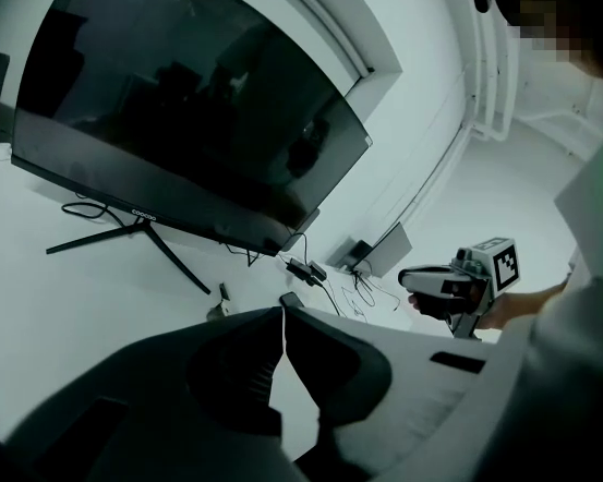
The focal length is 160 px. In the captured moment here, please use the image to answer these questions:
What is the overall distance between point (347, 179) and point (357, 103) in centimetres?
37.4

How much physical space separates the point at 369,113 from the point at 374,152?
0.193 m

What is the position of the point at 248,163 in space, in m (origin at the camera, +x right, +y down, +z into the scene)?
(-0.084, -0.125, 0.238)

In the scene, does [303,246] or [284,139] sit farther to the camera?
[303,246]

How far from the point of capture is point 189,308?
261 mm

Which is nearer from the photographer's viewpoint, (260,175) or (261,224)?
(260,175)

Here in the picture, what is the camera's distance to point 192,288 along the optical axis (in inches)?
11.64

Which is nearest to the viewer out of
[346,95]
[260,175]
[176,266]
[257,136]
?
[257,136]

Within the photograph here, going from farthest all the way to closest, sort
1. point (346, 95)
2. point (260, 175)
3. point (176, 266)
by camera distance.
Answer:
point (346, 95) → point (176, 266) → point (260, 175)

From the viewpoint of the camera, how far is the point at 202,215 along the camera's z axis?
26.4cm

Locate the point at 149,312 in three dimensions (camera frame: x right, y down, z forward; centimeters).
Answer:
(-24.6, 12.5, 19.7)

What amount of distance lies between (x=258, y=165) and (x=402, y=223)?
4.876 feet

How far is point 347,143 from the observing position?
0.289m

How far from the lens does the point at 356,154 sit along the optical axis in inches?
12.42

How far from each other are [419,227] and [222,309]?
175.4 centimetres

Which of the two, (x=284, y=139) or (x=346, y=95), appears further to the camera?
(x=346, y=95)

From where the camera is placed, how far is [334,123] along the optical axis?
250 millimetres

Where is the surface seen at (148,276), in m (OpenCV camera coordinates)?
(-0.287, 0.074, 0.236)

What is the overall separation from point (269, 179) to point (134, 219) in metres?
0.312

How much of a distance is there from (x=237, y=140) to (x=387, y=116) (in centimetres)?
77.5

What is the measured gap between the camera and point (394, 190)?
106.2 centimetres

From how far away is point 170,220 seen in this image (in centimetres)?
24.0

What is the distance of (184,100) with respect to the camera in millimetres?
137
